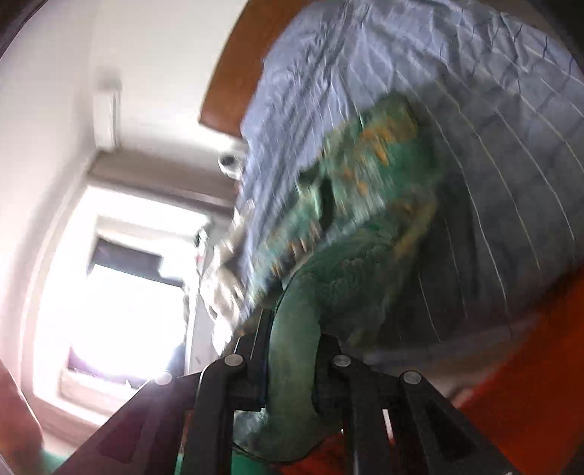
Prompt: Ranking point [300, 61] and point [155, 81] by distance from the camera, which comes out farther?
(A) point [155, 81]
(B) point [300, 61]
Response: (A)

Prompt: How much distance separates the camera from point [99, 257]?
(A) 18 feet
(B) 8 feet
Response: (B)

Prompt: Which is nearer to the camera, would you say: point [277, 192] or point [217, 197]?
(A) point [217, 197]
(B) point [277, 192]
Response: (B)

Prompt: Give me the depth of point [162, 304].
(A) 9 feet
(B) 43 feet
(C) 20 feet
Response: (A)

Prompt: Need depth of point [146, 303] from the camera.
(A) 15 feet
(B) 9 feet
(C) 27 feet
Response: (B)

